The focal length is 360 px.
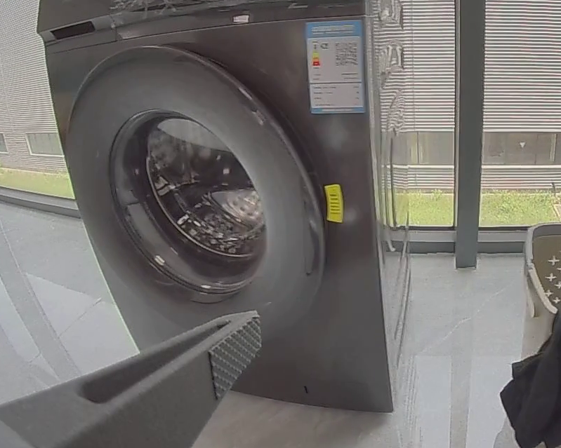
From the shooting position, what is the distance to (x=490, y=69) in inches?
33.01

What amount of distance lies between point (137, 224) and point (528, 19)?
3.485ft

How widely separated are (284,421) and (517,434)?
0.46 metres

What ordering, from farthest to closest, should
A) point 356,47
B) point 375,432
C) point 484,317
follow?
point 484,317 > point 375,432 > point 356,47

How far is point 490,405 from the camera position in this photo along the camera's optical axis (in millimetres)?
635

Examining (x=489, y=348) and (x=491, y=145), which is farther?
(x=491, y=145)

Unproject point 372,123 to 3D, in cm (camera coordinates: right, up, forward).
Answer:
(10.5, 11.8, 41.3)

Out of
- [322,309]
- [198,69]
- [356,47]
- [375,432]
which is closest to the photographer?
[356,47]

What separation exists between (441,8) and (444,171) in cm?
49.7

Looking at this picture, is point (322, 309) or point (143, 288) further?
point (143, 288)

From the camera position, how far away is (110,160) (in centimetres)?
60.4

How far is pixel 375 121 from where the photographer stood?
42.2cm

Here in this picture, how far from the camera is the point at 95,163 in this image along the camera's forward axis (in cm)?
60.6

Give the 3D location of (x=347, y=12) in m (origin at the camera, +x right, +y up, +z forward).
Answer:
(0.062, 0.231, 0.357)

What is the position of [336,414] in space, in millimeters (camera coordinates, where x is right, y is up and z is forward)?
(90, -388, 728)

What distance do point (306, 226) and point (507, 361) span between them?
0.60 metres

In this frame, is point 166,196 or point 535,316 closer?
point 535,316

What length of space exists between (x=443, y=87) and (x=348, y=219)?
0.67 m

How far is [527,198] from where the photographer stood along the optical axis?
98.0 centimetres

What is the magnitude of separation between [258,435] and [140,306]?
13.40 inches

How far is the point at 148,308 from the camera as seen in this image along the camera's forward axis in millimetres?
778

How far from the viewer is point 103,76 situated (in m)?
0.51

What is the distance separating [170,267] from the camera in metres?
0.69
